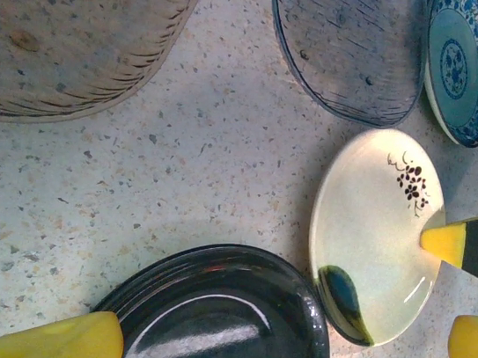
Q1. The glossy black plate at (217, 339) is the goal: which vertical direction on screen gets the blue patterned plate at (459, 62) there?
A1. down

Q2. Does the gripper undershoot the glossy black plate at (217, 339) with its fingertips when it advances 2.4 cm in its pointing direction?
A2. yes

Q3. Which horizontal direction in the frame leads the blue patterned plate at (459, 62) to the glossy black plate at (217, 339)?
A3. left

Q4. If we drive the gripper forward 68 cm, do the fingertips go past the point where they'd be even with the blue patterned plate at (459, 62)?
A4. yes

